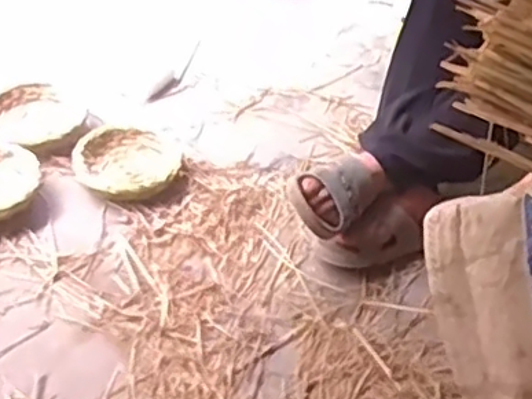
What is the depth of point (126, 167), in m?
1.377
